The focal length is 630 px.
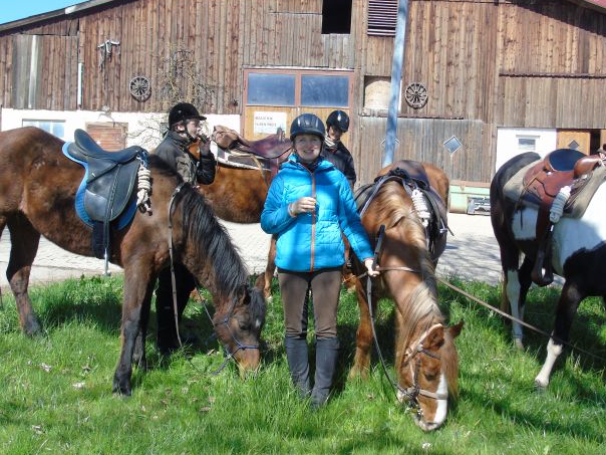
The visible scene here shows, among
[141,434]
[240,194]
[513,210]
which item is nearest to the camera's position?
[141,434]

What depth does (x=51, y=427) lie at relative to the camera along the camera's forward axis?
12.3 feet

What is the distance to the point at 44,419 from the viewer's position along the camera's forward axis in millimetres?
3849

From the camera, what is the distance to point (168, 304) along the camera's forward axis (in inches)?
207

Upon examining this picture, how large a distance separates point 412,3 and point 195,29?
7146 millimetres

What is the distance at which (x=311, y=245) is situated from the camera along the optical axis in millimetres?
4040

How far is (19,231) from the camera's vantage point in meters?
5.82

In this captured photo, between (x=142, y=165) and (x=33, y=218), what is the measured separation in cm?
110

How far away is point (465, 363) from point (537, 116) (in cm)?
1728

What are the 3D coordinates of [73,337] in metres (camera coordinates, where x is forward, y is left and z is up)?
(5.32, 1.92, -0.93)

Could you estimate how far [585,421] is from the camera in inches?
162

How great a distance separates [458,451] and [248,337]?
163cm

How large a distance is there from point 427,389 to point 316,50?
59.8ft

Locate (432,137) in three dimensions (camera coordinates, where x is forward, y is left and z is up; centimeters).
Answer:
(2078, -426, 296)

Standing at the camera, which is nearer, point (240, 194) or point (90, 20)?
point (240, 194)

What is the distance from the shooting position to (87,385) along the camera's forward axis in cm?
448

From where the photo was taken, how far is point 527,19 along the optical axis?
20.4 m

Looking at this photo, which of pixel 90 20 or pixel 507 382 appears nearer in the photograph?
pixel 507 382

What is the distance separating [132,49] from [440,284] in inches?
658

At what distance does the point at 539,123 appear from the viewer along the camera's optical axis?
20573 mm

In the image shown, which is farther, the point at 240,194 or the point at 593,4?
the point at 593,4

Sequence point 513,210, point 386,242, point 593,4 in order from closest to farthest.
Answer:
point 386,242, point 513,210, point 593,4

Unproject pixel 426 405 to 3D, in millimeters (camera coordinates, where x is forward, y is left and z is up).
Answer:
(3696, -721, -1034)
